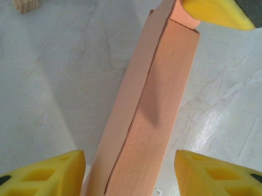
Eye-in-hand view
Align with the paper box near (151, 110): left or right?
To reach the paper box near (151, 110), the hand has to go right.
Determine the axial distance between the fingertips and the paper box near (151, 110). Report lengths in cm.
Looking down the gripper's axis, the fingertips are behind the paper box near (151, 110) by 1.9 centimeters.
